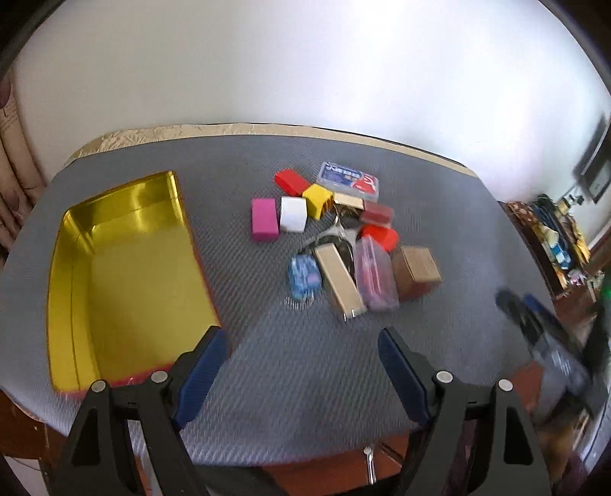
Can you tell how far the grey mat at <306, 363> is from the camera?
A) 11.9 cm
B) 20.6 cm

B

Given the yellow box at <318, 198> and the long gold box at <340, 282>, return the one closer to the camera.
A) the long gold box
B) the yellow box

A

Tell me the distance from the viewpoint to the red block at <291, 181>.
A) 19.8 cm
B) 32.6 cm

B

